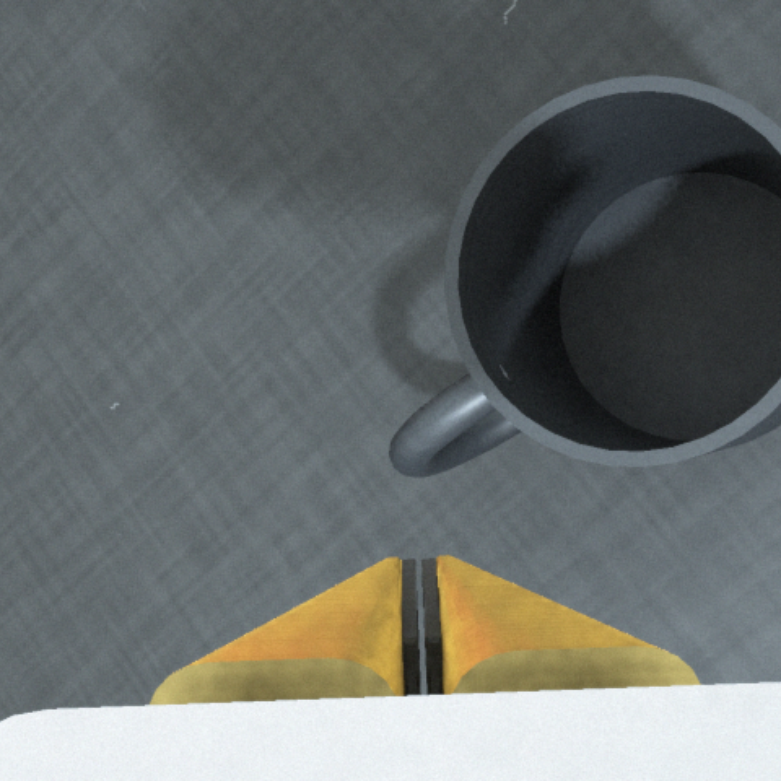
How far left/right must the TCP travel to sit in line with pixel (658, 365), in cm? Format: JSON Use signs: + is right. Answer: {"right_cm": 6.6}
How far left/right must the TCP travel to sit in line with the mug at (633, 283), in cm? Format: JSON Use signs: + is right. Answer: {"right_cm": 6.0}
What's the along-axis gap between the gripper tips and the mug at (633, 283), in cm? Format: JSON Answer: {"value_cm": 17.3}
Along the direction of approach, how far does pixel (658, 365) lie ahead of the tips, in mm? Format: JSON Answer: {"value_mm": 163}
